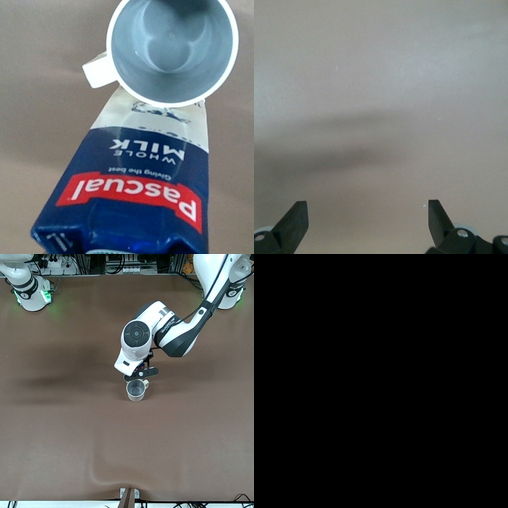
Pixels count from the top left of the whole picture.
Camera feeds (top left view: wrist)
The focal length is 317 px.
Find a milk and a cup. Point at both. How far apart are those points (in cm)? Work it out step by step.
Milk: pixel (131, 190), depth ≈ 11.1 cm
Cup: pixel (173, 41), depth ≈ 26.1 cm
Difference in the image plane ≈ 9.8 cm
Depth difference = 26.1 - 11.1 = 15.0 cm
Total distance = √(difference in the image plane² + depth difference²) = √(9.8² + 15.0²) = 17.9 cm
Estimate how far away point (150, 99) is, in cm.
17.9
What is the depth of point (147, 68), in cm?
25.5
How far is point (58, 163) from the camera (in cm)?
33.8
